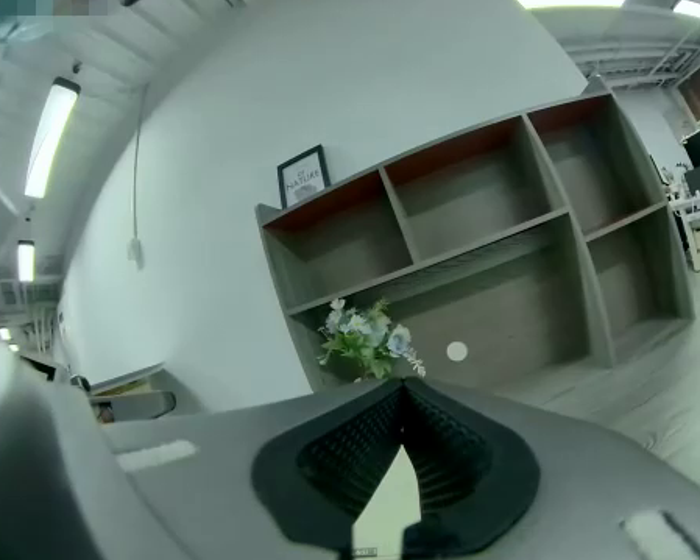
Question: Quick check: how far is the surface at [259, 395] from the shelf at [526, 289]? Not visible? Then just say 'N/A'.
Answer: approx. 87.2 cm

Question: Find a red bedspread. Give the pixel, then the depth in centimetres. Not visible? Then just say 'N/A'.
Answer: N/A

Question: What distance separates the surface at [438, 119] from the camera?
Answer: approx. 49.6 cm

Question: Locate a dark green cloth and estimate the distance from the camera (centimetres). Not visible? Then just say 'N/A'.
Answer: N/A

